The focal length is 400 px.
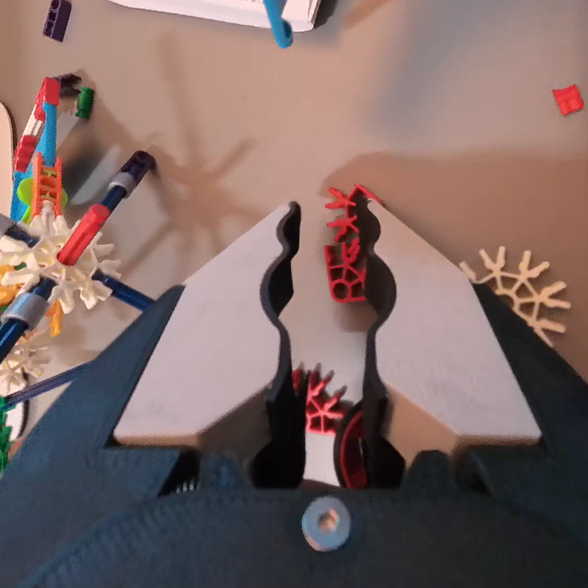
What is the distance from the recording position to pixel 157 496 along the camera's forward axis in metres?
0.06

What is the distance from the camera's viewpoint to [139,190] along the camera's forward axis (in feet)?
0.70

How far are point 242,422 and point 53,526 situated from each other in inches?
1.07

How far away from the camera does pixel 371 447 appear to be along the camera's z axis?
0.486 ft

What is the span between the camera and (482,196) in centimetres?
13.2

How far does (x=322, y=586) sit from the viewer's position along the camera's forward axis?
48 millimetres

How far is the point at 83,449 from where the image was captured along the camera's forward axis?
68mm

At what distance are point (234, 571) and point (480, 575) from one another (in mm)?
28

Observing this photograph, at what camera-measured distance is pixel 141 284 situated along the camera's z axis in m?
0.22

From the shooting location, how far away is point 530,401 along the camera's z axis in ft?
0.22

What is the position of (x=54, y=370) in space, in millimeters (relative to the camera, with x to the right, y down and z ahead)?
(-138, 42, 257)

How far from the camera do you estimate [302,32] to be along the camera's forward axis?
15.9 cm

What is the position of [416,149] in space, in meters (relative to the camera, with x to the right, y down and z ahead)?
(0.047, -0.055, 0.141)

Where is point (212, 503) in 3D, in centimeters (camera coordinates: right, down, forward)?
(-1.0, 2.6, 5.6)
